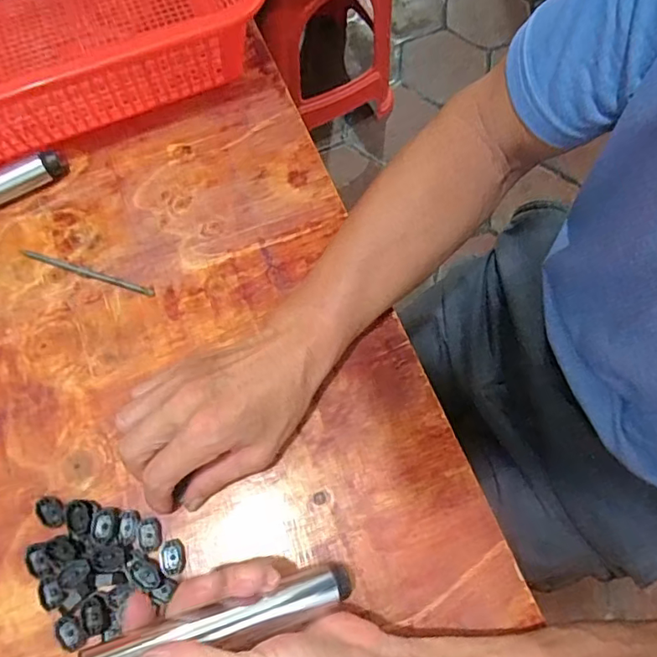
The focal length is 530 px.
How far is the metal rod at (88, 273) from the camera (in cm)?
42.1
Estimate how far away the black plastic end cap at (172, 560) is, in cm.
35.1
